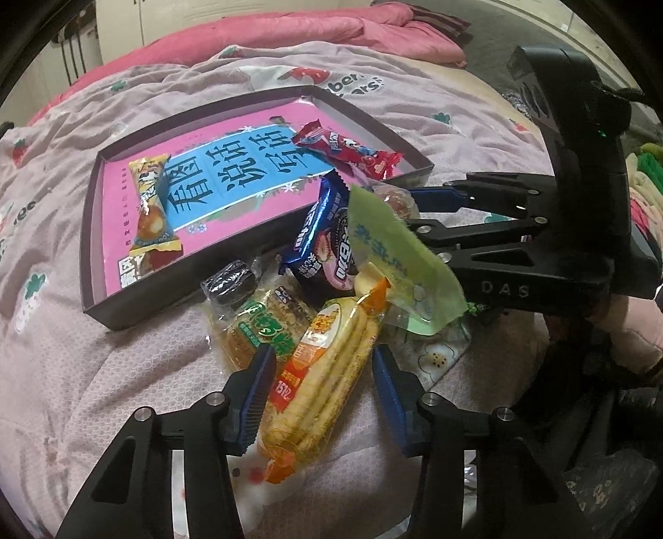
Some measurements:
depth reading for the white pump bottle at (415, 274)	White pump bottle not found.
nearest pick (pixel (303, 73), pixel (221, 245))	Pixel (221, 245).
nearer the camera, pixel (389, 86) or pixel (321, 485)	Pixel (321, 485).
